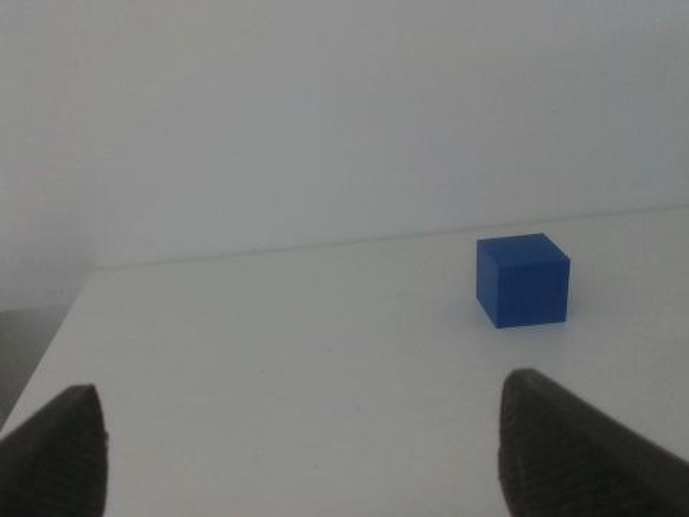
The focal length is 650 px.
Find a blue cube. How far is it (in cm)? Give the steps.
Position in the image: (521, 263)
Edges: (477, 285), (567, 276)
Apparent span = sqrt((567 - 477)**2 + (285 - 276)**2) = 90 px
Physical span ~ 6.4 cm
Depth = focal length * physical span / apparent span = 650 * 6.4 / 90 = 46.2 cm
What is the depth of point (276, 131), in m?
0.601
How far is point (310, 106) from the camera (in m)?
0.592
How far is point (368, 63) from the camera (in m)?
0.578
